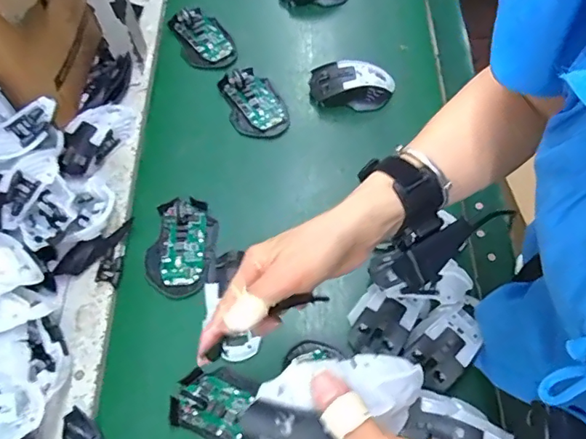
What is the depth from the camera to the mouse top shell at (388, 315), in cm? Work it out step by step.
Edges: (348, 315), (425, 315)
Actual size across the view: about 8.1 cm
Size in pixels = 425 - 348 = 77 px
Focal length: about 500 px
Distance = focal length * actual size / size in pixels = 500 * 8.1 / 77 = 52.6 cm
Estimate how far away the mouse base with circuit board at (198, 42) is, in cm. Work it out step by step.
Edges: (185, 8), (220, 69)
Actual size across the view: about 10.0 cm
Size in pixels = sqrt((220 - 185)^2 + (69 - 8)^2) = 70 px
Distance = focal length * actual size / size in pixels = 500 * 10.0 / 70 = 71.4 cm
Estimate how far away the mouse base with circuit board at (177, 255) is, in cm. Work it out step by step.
Edges: (193, 198), (167, 297)
Actual size across the view: about 11.6 cm
Size in pixels = sqrt((193 - 167)^2 + (297 - 198)^2) = 102 px
Distance = focal length * actual size / size in pixels = 500 * 11.6 / 102 = 56.9 cm
